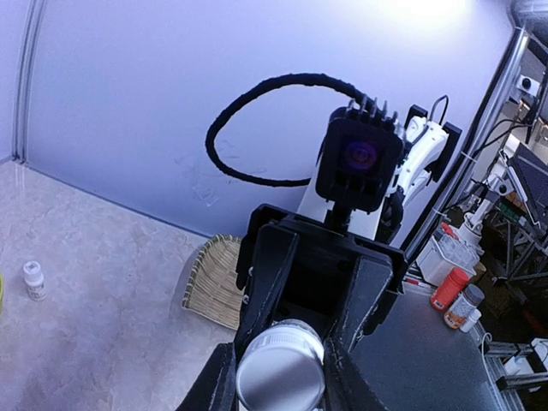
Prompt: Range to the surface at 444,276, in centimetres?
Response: 71.8

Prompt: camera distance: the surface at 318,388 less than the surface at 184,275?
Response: Yes.

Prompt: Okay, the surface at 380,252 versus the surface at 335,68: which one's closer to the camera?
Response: surface at 380,252

